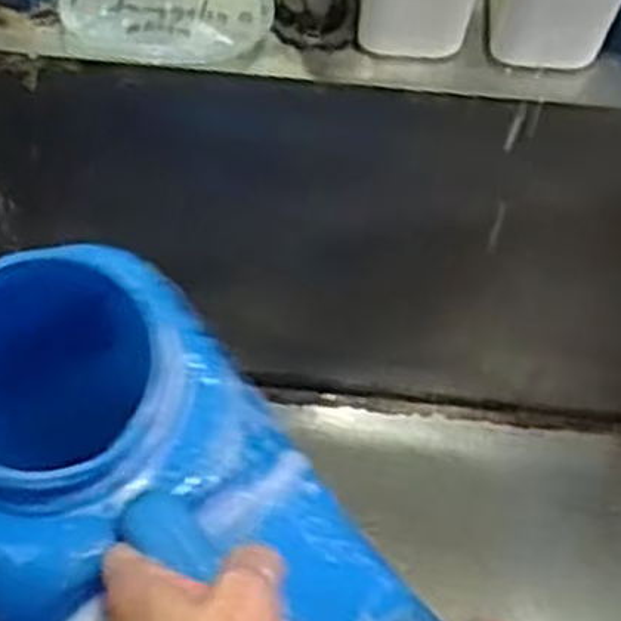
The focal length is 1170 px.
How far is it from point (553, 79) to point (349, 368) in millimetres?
375

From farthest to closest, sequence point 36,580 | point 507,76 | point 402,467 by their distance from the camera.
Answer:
point 402,467 > point 507,76 > point 36,580

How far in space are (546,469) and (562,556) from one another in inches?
2.73

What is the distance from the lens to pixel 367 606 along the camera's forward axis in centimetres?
52.5

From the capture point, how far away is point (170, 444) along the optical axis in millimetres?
519

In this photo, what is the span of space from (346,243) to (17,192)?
291 mm

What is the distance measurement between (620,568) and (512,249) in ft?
0.877

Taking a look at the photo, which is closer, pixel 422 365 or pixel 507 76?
pixel 507 76

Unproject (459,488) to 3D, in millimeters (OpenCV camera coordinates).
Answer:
(115, 140, 931)

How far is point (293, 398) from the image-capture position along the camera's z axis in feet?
3.214

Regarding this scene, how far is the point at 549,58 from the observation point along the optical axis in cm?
64.4

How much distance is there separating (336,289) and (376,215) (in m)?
0.069

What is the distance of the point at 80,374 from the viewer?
2.169ft

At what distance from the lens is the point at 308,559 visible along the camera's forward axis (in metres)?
0.528

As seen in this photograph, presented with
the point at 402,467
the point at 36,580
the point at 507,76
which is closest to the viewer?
the point at 36,580

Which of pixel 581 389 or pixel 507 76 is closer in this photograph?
pixel 507 76

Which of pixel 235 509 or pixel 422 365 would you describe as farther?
pixel 422 365

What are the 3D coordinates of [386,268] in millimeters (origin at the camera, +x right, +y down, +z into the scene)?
(60, -34, 957)

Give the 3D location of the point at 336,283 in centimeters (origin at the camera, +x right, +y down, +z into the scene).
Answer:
(2.0, -2.2, 96.3)

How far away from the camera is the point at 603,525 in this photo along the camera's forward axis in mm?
960

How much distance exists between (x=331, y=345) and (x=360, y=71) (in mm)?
358

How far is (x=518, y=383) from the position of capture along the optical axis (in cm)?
95.2

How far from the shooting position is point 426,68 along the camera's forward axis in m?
0.656
